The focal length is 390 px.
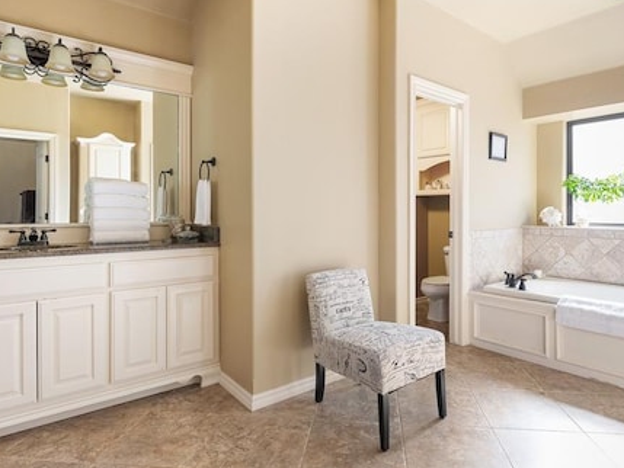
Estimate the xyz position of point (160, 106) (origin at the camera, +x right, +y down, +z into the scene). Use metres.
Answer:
(-1.11, -0.95, 2.92)

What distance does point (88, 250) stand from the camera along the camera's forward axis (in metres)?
2.29

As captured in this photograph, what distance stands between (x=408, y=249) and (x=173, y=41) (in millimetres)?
2359

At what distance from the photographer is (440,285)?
3.86 meters

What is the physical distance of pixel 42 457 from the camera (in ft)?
6.58

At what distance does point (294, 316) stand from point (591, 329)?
2.04m

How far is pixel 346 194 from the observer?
271 cm

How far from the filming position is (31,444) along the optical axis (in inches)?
83.3

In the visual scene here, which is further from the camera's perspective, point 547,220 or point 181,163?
point 547,220

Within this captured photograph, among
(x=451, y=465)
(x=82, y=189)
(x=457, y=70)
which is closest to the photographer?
(x=451, y=465)

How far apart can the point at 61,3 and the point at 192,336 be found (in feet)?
7.61

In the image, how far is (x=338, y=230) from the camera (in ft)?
8.80

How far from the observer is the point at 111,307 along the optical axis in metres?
2.39

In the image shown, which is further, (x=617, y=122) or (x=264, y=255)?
(x=617, y=122)

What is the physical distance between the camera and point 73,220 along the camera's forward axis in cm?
266

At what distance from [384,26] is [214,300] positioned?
7.62 feet

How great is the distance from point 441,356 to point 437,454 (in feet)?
1.58

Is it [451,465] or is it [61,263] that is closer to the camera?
[451,465]

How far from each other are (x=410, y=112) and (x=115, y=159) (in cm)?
212

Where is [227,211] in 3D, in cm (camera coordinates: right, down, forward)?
(-54, -15, 257)

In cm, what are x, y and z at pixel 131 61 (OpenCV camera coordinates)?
(-126, -122, 277)

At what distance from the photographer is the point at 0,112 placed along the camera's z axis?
246cm

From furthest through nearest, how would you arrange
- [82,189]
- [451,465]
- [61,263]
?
[82,189]
[61,263]
[451,465]
